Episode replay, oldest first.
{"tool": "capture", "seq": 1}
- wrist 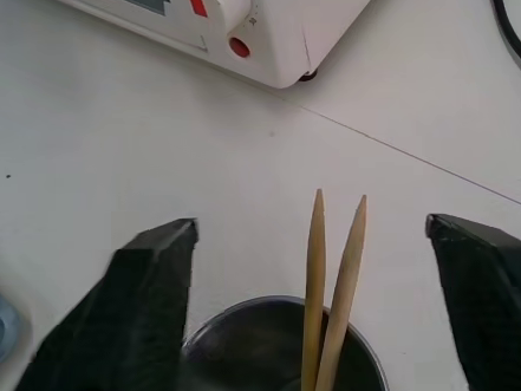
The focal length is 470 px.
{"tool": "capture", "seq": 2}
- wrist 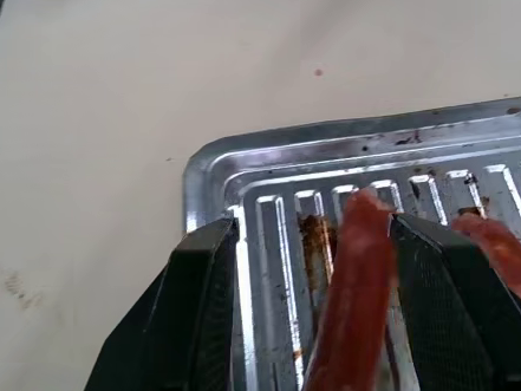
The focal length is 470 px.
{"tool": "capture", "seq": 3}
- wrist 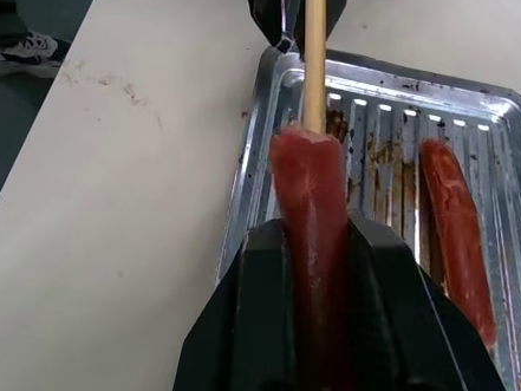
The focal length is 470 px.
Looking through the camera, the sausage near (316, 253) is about 8.4 centimetres away.
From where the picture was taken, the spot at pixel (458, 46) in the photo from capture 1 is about 28.8 centimetres away.
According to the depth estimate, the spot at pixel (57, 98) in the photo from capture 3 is 20.9 centimetres from the camera.
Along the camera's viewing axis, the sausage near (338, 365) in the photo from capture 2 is 11.3 centimetres out.
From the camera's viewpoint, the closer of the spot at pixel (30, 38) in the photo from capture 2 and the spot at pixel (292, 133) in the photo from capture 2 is the spot at pixel (292, 133) in the photo from capture 2.
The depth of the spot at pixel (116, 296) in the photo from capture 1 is 7.1 centimetres.
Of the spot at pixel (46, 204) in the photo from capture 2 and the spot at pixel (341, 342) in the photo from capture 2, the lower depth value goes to the spot at pixel (341, 342) in the photo from capture 2.
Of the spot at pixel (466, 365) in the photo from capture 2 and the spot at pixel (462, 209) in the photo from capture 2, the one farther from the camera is the spot at pixel (462, 209) in the photo from capture 2.
